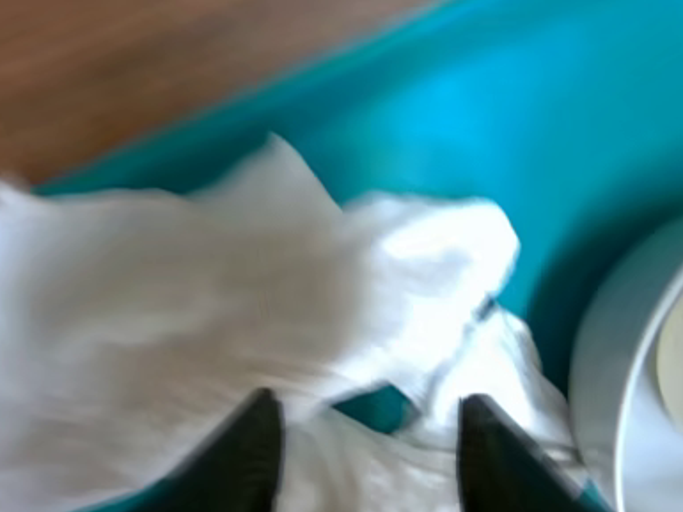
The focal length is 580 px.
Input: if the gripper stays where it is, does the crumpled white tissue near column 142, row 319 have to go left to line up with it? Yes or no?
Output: No
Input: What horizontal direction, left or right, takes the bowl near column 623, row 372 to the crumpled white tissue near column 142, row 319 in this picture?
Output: left
